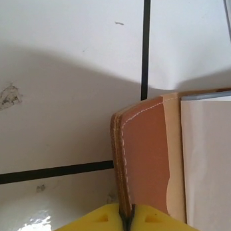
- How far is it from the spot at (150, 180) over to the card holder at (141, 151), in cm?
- 1.5 cm
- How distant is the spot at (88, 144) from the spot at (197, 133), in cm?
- 5.1 cm
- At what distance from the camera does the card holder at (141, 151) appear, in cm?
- 11.8 cm
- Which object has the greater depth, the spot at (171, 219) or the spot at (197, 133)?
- The spot at (197, 133)
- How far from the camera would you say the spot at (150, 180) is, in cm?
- 12.2 cm
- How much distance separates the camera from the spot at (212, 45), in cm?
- 15.4 cm
